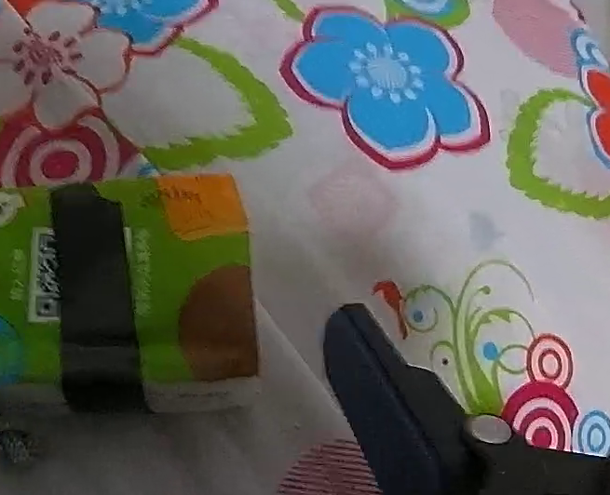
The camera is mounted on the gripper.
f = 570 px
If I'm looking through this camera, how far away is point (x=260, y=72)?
Estimated at 0.197 m.
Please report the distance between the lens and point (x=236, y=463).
The depth is 0.131 m.
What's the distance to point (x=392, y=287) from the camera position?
Point (x=392, y=287) sits about 0.163 m away.
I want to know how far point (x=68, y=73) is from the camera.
Looks like 0.182 m.
